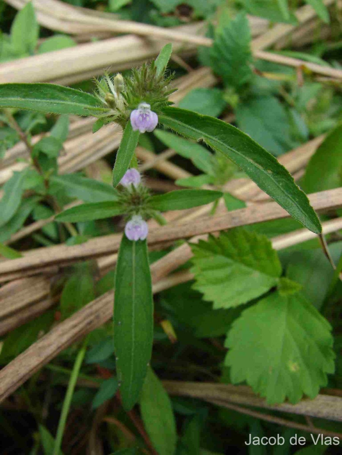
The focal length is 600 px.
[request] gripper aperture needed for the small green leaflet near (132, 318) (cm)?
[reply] 1.3 cm
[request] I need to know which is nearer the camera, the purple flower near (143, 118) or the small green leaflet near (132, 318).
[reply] The purple flower
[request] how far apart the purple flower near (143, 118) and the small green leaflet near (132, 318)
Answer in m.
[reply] 0.067 m
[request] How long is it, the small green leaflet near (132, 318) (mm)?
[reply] 55 mm
